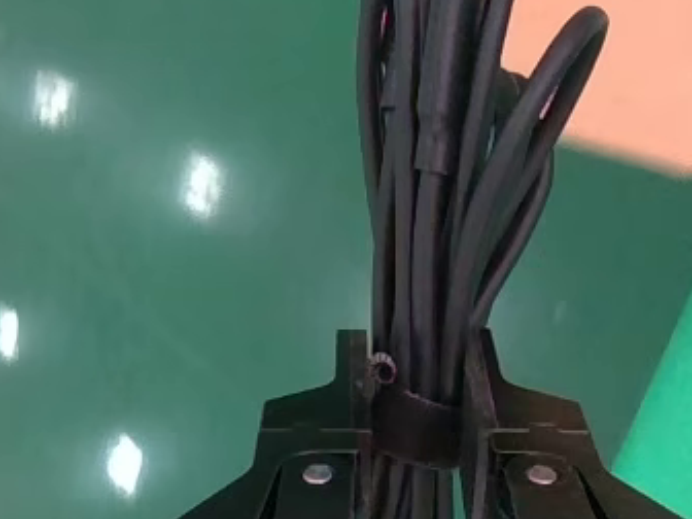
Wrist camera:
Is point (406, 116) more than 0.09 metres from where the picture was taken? Yes
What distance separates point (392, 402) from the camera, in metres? 0.156 metres
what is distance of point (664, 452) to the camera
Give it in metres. 0.419 metres
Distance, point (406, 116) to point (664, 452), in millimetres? 322 millimetres
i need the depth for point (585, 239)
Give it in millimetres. 458 millimetres
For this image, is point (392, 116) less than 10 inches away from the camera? Yes
